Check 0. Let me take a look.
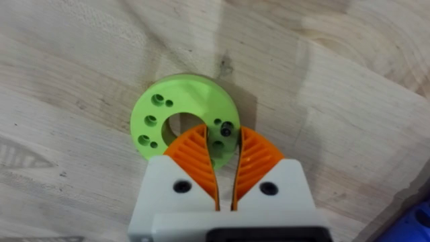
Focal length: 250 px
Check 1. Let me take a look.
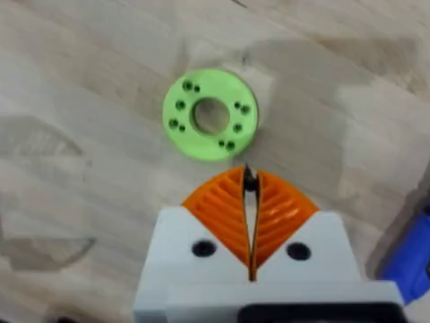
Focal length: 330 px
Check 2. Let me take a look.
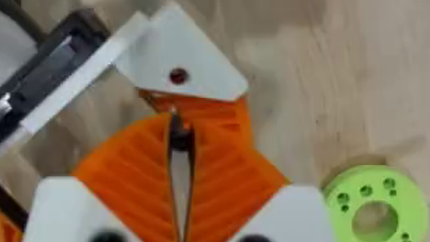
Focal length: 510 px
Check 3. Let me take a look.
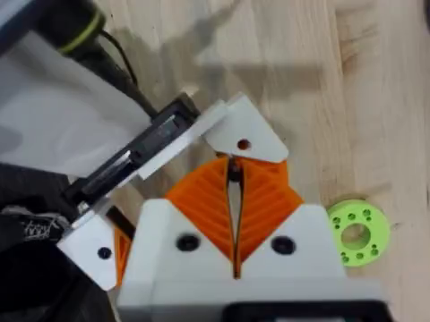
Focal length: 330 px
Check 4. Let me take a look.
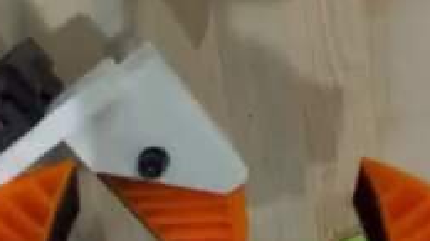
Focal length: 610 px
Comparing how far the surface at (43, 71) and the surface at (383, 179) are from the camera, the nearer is the surface at (383, 179).
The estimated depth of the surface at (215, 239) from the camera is twenty-two centimetres.
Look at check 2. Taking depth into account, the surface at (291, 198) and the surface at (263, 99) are twenty-seven centimetres apart.
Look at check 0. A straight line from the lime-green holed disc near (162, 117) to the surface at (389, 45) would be eighteen centimetres long.
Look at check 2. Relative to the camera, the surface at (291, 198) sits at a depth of sixteen centimetres.
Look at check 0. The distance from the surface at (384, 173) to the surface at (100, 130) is twenty-seven centimetres.
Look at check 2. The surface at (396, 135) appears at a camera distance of forty-four centimetres.
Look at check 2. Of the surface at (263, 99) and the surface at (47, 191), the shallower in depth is the surface at (47, 191).
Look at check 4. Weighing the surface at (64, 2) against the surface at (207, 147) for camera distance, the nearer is the surface at (207, 147).
